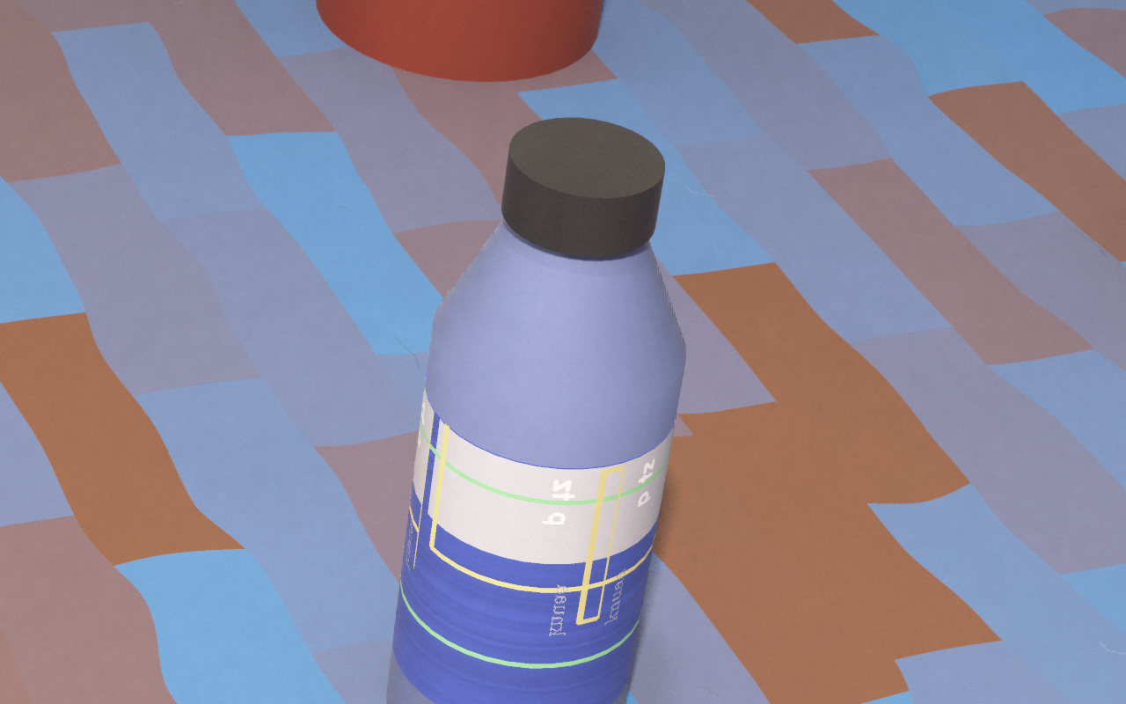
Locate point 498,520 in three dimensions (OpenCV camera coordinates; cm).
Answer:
(-1.3, 3.3, 63.6)

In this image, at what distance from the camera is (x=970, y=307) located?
85.2 centimetres

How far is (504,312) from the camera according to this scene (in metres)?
0.62

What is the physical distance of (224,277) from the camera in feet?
2.68

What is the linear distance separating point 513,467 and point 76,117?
0.29 m

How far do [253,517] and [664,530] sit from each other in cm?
9.5

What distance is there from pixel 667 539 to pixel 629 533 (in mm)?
105

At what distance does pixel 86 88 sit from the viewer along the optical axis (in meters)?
0.89

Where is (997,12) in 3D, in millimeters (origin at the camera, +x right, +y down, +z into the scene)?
(133, -104, 997)

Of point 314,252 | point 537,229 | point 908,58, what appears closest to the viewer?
point 537,229

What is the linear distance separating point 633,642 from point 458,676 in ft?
0.13

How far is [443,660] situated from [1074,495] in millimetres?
196

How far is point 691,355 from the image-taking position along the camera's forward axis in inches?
32.11

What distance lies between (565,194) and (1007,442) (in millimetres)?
229

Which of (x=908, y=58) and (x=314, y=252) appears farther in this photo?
(x=908, y=58)

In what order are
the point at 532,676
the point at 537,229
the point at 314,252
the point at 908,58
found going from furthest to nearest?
the point at 908,58
the point at 314,252
the point at 532,676
the point at 537,229

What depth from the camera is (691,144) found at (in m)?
0.91

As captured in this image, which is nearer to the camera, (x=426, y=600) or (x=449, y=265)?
(x=426, y=600)

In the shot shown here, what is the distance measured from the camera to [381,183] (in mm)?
866

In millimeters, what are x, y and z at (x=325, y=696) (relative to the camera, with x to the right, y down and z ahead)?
(-50, 73, 687)

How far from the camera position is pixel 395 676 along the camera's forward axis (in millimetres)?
679

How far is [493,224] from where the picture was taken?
0.86 m
